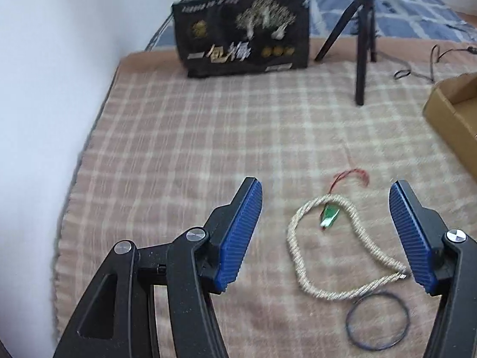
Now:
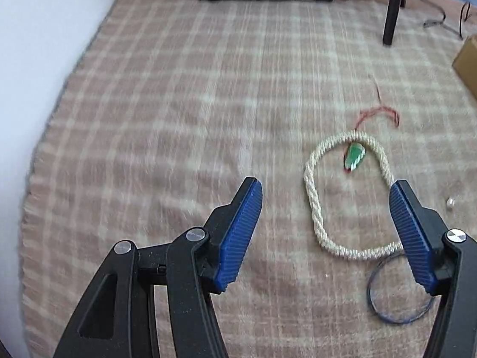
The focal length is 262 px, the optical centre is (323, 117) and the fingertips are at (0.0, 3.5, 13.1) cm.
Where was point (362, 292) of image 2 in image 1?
[341, 326]
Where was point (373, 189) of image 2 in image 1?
[346, 243]
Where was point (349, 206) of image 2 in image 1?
[326, 258]
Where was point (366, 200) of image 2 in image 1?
[340, 252]
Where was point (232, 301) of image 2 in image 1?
[237, 336]
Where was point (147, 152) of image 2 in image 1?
[159, 223]
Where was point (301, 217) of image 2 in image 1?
[287, 270]
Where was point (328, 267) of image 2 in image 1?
[311, 307]
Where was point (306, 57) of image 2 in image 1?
[284, 130]
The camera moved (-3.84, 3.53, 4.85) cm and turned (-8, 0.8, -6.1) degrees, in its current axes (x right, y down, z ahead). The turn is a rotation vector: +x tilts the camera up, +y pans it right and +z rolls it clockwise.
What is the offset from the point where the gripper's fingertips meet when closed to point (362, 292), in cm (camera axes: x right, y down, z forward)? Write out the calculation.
In image 1: (341, 326)
Lens distortion: too large to triangulate
Estimated depth ≈ 18.5 cm
Right of the camera ≈ 3.3 cm
Down from the camera ≈ 14.9 cm
From the fingertips = (right, down, depth) - fingertips = (3.3, 14.9, 18.5) - (0.0, 3.5, 13.1) = (3.3, 11.4, 5.4) cm
Would the fingertips close on that exact spot? no
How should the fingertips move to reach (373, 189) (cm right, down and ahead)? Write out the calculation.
In image 1: (346, 243)
Lens distortion: large, but it has little effect on this depth
Corrected for the turn = (346, 243) rotated by (8, -0.8, 6.1) degrees = (330, 202)
Disparity in x = 330 - 373 = -43 px
Pixels from centre = 330 - 323 = 7 px
Depth = (focal length × move right - pixels from centre × move ahead) / disparity = (262 × (-3.84) - 7 × 4.85) / (-43) = (-1006.08 - 33.95) / (-43) = -1040.03 / (-43) = 24.2 cm
Right of the camera ≈ 4.7 cm
Down from the camera ≈ 6.9 cm
From the fingertips = (right, down, depth) - fingertips = (4.7, 6.9, 24.2) - (0.0, 3.5, 13.1) = (4.7, 3.4, 11.1) cm
Would the fingertips close on that exact spot? no
